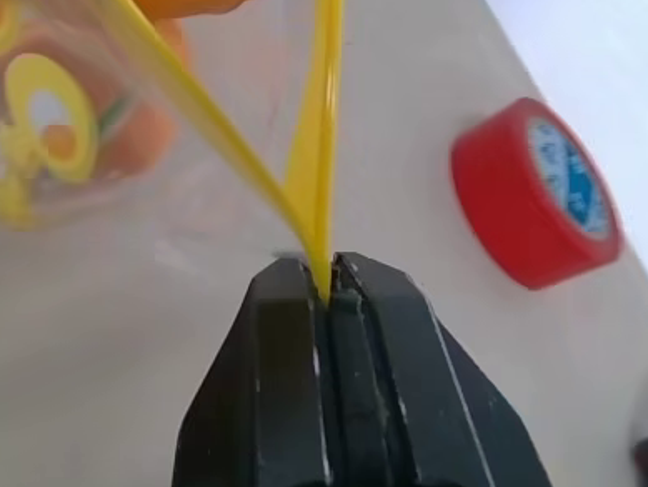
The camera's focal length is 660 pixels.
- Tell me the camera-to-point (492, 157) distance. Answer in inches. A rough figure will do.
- 15 inches
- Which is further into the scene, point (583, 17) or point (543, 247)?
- Point (583, 17)
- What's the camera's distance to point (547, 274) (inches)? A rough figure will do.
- 15 inches
